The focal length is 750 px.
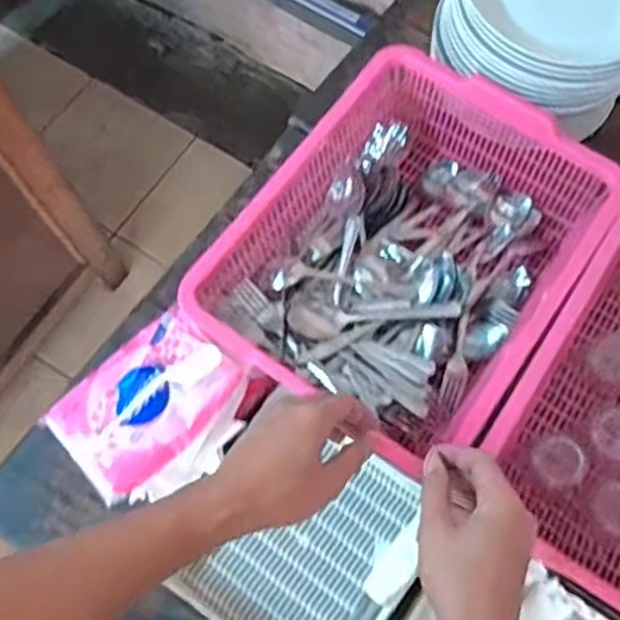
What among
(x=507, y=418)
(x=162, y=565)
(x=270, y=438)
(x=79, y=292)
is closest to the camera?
(x=162, y=565)

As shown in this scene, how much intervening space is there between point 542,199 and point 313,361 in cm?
32.3

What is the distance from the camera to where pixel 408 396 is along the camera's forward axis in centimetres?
73.9

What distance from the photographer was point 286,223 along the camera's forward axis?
31.80 inches

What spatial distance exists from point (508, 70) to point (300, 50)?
39.80 inches

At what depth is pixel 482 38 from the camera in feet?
2.620

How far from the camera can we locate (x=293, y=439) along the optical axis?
0.529 m

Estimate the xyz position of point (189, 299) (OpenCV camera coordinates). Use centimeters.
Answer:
(-11.2, -1.0, 72.1)

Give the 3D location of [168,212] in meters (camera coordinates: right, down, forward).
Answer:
(-0.312, -0.219, 1.702)

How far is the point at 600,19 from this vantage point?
76.0 centimetres

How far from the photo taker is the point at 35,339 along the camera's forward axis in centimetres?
142.5

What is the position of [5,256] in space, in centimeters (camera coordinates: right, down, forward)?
(-47.1, -8.4, 121.1)

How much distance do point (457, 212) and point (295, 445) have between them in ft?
1.319

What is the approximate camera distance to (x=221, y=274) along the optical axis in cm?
76.6

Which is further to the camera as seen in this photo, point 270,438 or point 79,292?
point 79,292

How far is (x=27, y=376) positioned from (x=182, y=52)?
2.829 ft

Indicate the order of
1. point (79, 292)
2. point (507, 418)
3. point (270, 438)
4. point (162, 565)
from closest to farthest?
point (162, 565) < point (270, 438) < point (507, 418) < point (79, 292)

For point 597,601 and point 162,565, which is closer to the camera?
point 162,565

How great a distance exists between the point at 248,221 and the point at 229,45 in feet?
3.932

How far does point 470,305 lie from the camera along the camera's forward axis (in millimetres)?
784

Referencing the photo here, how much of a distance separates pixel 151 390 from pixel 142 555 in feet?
0.807

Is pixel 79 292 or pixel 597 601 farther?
pixel 79 292

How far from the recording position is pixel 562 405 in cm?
76.4
